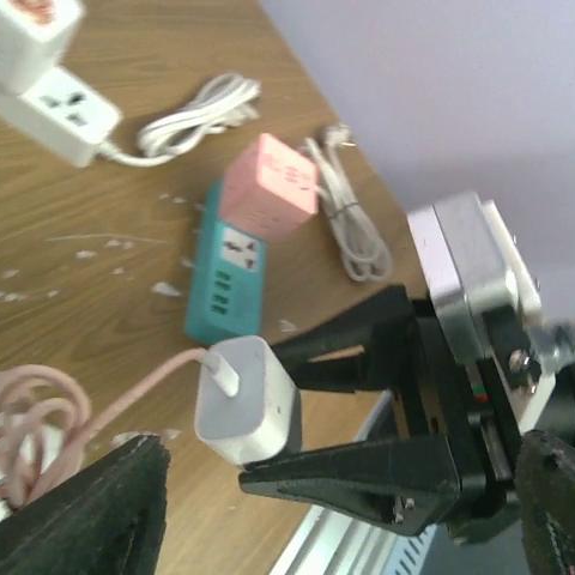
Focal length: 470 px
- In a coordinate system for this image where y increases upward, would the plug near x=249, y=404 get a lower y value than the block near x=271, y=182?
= yes
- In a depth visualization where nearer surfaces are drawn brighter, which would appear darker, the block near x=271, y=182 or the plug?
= the block
